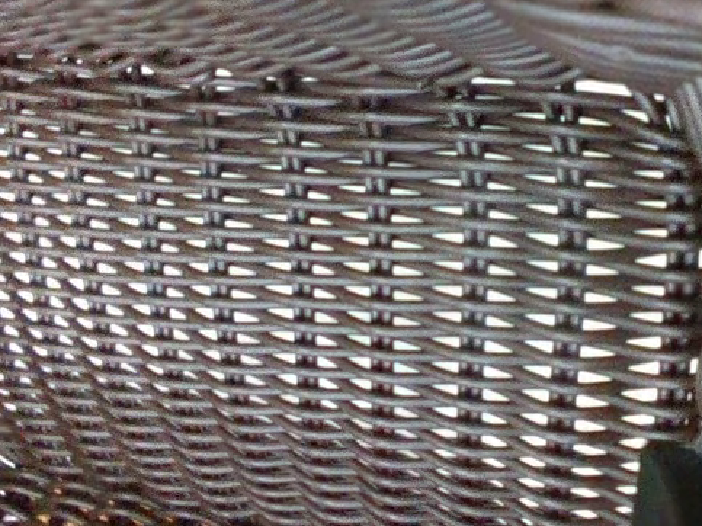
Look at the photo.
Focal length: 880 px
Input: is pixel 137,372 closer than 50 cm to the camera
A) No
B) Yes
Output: B
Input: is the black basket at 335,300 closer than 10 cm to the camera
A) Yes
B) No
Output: B
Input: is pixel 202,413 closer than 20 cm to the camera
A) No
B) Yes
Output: A
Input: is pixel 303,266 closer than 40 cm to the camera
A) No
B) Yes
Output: B
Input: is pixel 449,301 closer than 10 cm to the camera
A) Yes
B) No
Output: B
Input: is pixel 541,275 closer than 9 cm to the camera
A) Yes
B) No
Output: B
